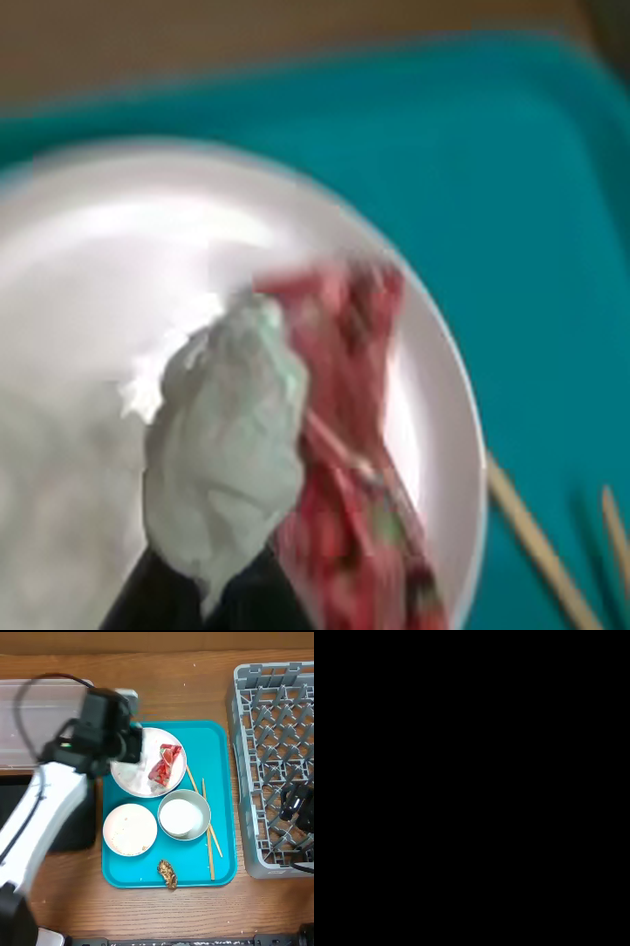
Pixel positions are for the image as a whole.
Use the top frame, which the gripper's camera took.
Between the crumpled white napkin at column 228, row 434 and the white plate at column 20, row 346, the distance is 17.6 centimeters.
Checking the white plate at column 20, row 346 against the crumpled white napkin at column 228, row 434, the one with less depth is the crumpled white napkin.
Of the point at column 337, row 15 and the point at column 458, row 546, the shallower in depth is the point at column 458, row 546.
In the depth comparison of the point at column 322, row 1 and the point at column 349, row 622, the closer one is the point at column 349, row 622.
The 3D distance between the point at column 466, row 617 and the point at column 349, row 622 comes to 5.3 centimeters.
